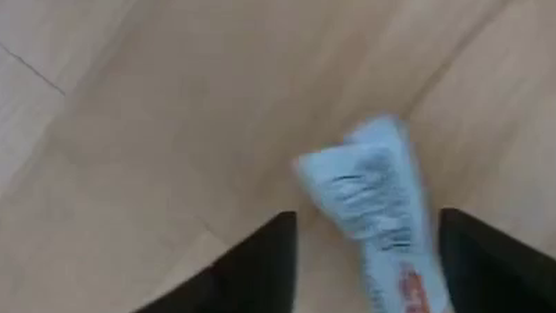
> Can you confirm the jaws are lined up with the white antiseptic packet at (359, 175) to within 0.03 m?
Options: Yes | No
Yes
